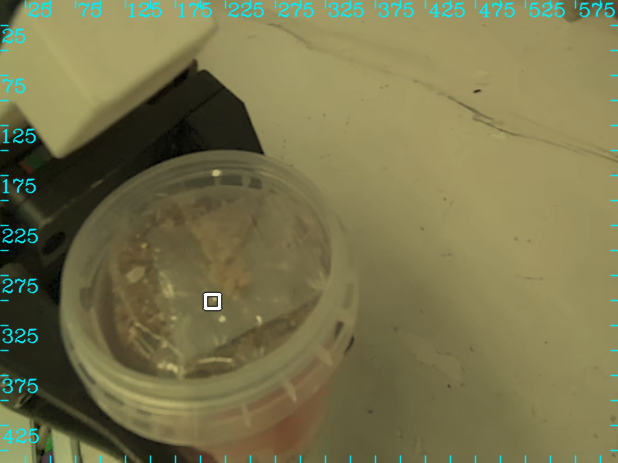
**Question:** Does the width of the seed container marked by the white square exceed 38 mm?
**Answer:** yes

